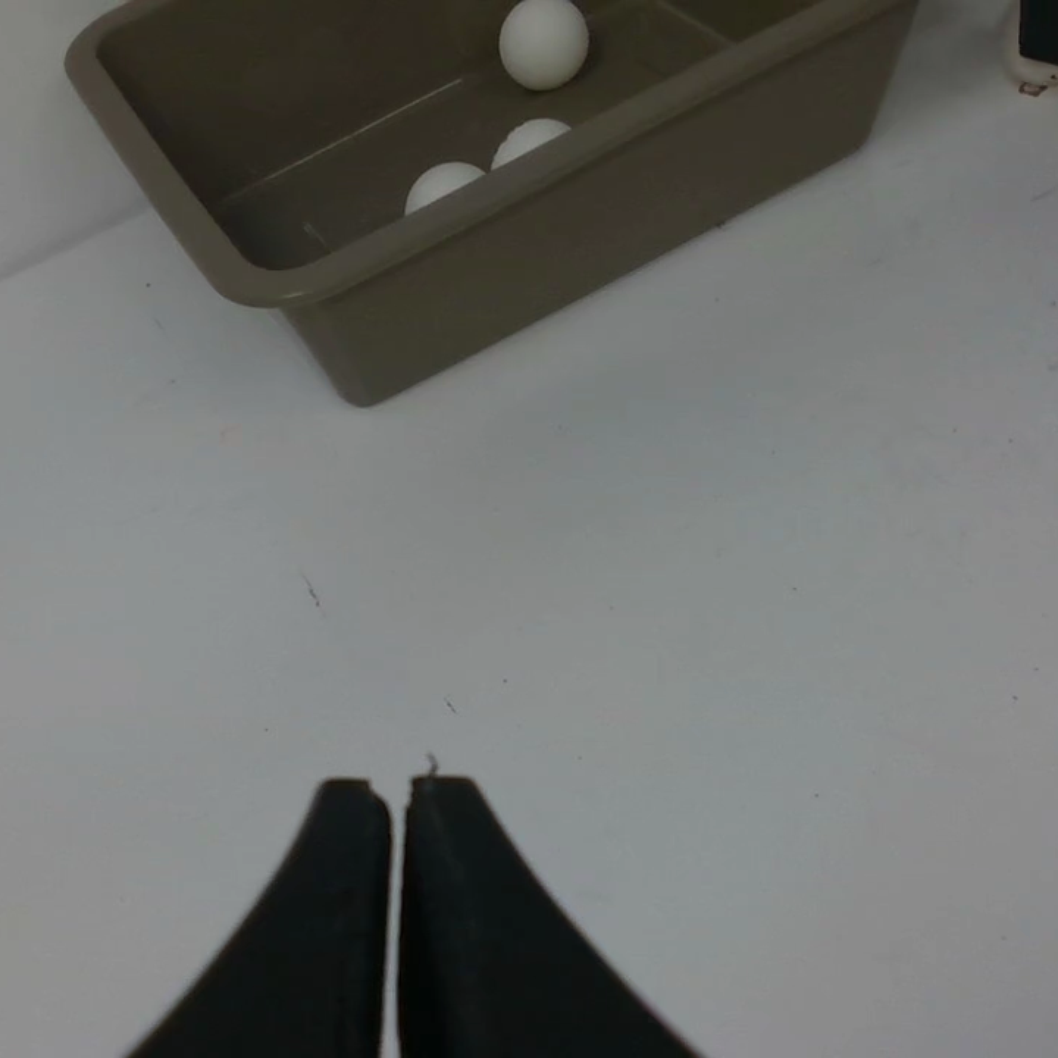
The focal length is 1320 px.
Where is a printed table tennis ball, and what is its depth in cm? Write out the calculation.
Location: (540, 63)
Opposite edges: (498, 45), (588, 45)
Size in the image = 588 - 498 = 90 px
Actual size ≈ 3.9 cm
Depth = focal length × actual size / size in the image = 1320 × 3.9 / 90 = 57.2 cm
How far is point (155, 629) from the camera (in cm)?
46.3
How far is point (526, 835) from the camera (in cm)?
38.3
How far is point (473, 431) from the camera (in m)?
0.489
